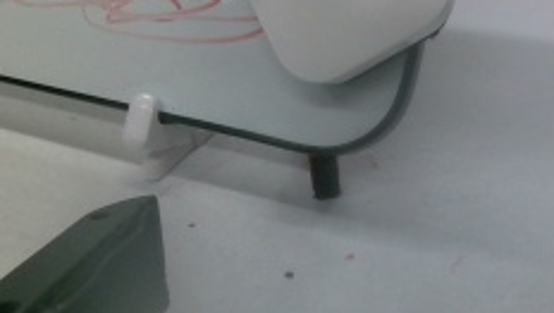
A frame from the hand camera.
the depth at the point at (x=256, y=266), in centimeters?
18.6 cm

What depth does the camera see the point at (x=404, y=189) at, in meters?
0.205 m

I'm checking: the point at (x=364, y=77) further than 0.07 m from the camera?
Yes

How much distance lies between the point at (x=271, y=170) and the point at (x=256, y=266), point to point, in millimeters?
51 mm

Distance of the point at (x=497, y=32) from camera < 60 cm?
Yes

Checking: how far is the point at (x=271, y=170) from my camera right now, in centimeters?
22.5 cm

